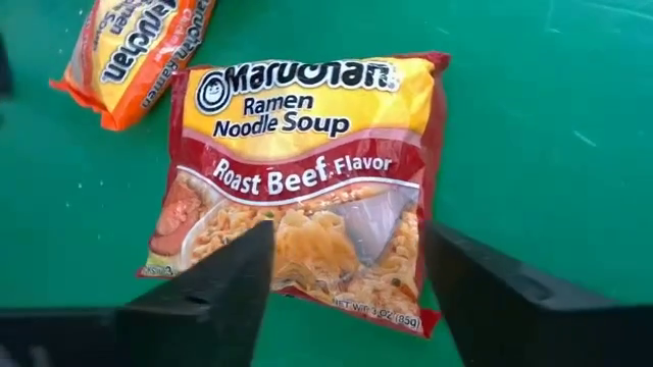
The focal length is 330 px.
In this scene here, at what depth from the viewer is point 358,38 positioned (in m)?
0.188

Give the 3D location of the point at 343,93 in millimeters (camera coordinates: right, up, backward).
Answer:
(8, 35, -133)

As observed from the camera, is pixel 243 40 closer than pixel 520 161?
No

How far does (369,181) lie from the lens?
12.4cm

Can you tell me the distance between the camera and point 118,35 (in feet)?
0.709

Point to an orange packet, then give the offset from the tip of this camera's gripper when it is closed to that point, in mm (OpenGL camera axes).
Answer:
(134, 51), offset (-134, 103, -106)

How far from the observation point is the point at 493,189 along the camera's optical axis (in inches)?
5.56

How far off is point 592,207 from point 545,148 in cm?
2.8

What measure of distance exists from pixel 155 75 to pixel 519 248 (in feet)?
0.753

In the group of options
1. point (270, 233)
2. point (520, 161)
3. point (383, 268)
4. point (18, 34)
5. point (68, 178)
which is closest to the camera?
point (270, 233)

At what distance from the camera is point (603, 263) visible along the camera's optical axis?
121mm

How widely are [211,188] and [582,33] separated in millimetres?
175

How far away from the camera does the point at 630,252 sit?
0.389 ft

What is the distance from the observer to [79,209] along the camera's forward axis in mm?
243

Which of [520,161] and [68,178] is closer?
[520,161]

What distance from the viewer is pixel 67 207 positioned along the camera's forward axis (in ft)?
0.817

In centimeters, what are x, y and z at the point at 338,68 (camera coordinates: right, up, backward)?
(0.6, 4.6, -13.8)

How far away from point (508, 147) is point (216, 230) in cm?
13.0
